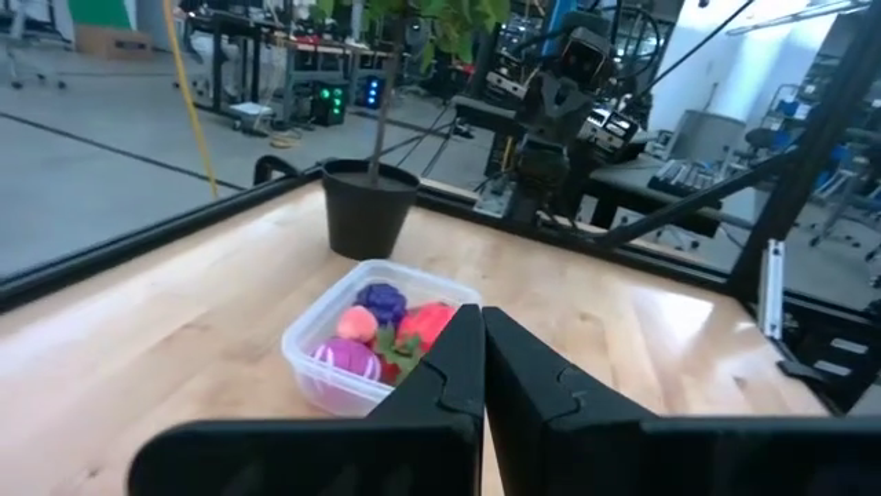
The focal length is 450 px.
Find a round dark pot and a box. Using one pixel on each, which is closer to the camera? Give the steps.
Round dark pot: pixel (368, 207), depth ≈ 51.2 cm
Box: pixel (112, 43), depth ≈ 497.2 cm
Compare the depths: 51.2 < 497.2
Closer: round dark pot
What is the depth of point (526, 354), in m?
0.08
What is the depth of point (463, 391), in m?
0.07
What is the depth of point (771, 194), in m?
0.67
